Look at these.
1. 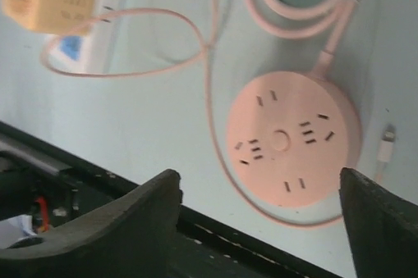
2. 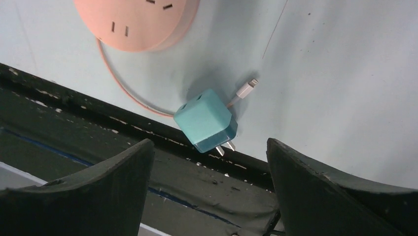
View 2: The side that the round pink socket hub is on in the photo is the left.
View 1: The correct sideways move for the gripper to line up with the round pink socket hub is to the right.
